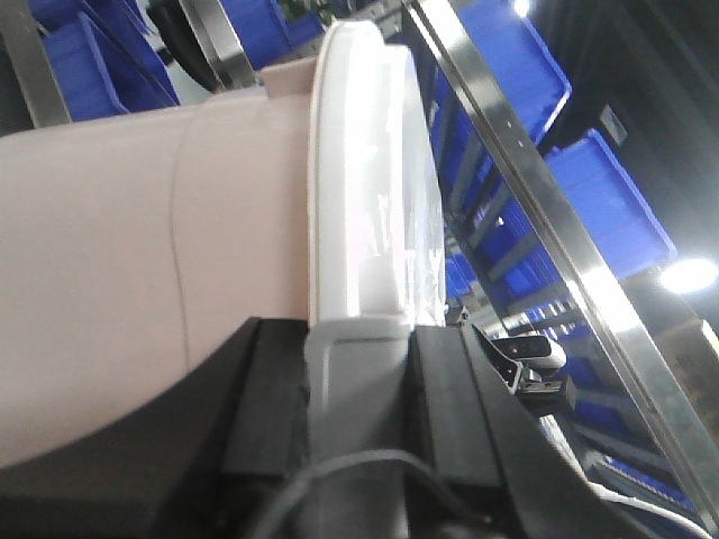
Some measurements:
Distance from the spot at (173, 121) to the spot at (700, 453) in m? 0.944 m
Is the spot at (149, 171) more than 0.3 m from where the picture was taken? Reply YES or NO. NO
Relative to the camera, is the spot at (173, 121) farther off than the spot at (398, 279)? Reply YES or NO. YES
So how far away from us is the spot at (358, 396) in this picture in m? 0.097 m
